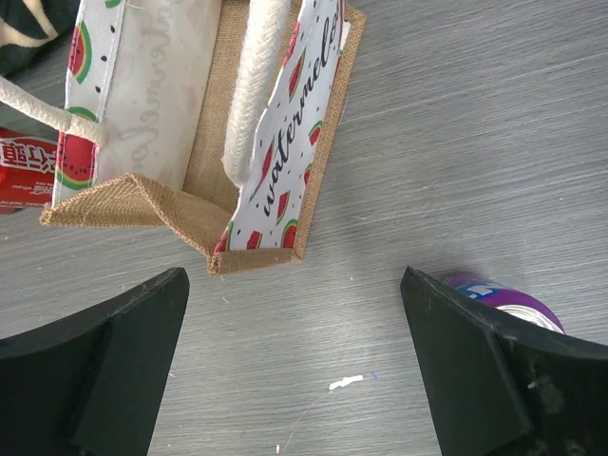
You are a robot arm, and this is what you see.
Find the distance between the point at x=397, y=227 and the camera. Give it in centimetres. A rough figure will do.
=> 32
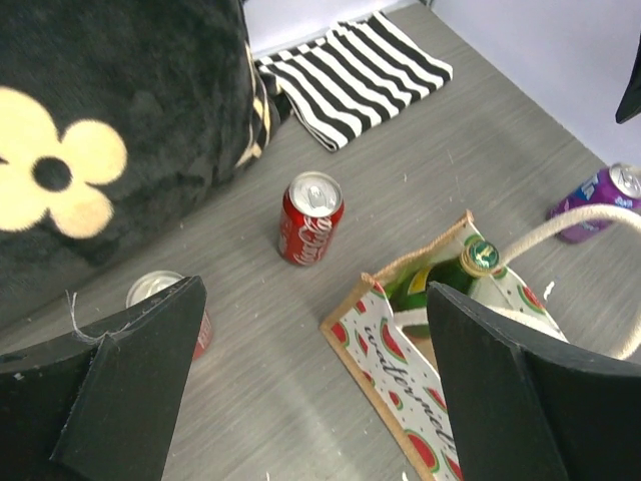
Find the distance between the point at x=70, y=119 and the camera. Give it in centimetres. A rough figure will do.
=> 27
